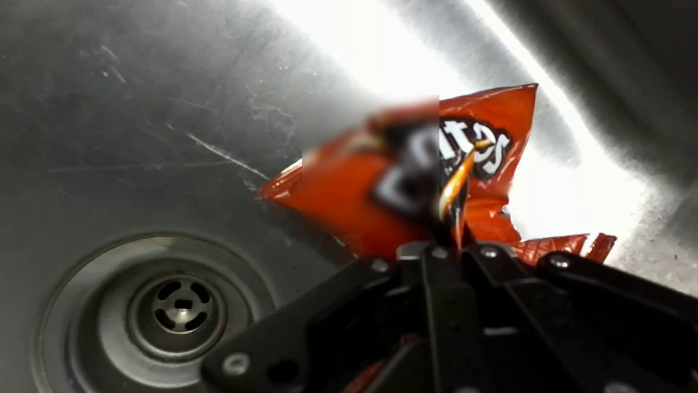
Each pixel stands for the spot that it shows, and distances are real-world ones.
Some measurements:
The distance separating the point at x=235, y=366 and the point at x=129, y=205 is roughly 15.4 cm.
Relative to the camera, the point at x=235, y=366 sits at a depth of 8.5 cm.
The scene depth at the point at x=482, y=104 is 15.9 cm.
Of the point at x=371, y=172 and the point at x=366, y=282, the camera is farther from the point at x=371, y=172.
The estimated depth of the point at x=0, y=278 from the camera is 20.4 cm.
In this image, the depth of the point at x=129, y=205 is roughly 21.0 cm.
